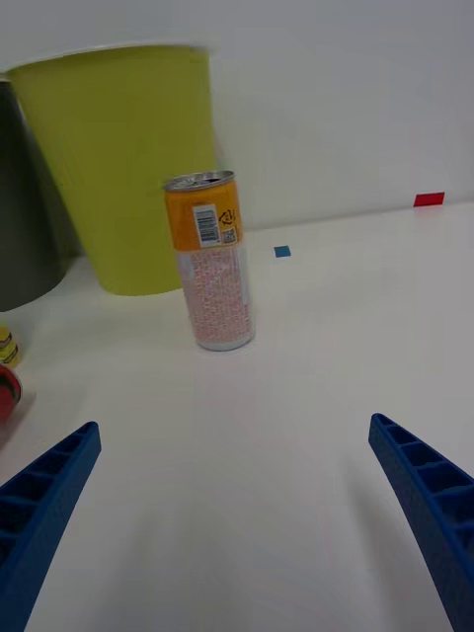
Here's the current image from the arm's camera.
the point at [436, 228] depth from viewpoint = 49.5 cm.
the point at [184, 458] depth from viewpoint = 22.8 cm.
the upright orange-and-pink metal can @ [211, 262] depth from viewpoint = 28.0 cm.
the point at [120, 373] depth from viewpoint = 31.1 cm.
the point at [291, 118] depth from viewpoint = 51.5 cm.
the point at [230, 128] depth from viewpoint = 51.8 cm.
